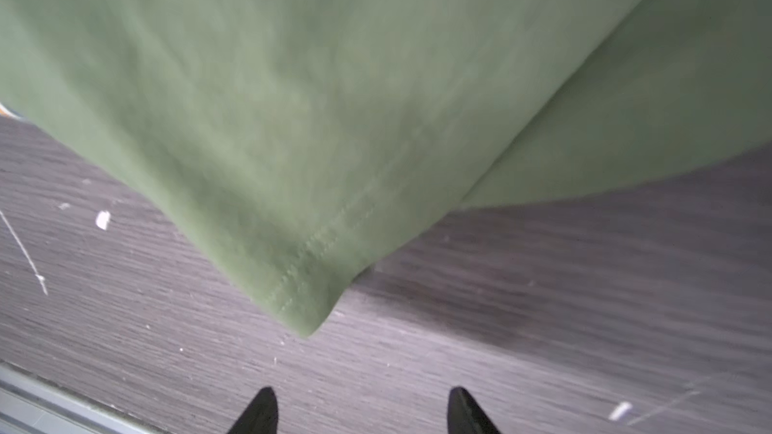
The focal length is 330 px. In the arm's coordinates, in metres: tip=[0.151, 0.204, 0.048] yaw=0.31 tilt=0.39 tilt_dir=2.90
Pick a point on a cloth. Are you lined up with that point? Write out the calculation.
Cloth: at (325, 83)
Where the gripper would land: (396, 325)
Offset right in the picture ≈ -0.015 m
Offset up in the picture ≈ 0.082 m
Picture right, in the arm's axes = (cos(yaw), sin(yaw)) = (cos(0.31), sin(0.31)) = (0.952, 0.305)
Picture up, in the arm's axes = (-sin(yaw), cos(yaw)) = (-0.305, 0.952)
Move = offset right × picture right + offset up × picture up = -0.015 × (0.952, 0.305) + 0.082 × (-0.305, 0.952) = (-0.039, 0.073) m
Goal = tip + move = (0.151, 0.204) + (-0.039, 0.073) = (0.112, 0.277) m
Length of the move = √((-0.039)² + 0.073²) = 0.083 m
Lined up (within 0.02 m)? 0.083 ≥ 0.02, so no
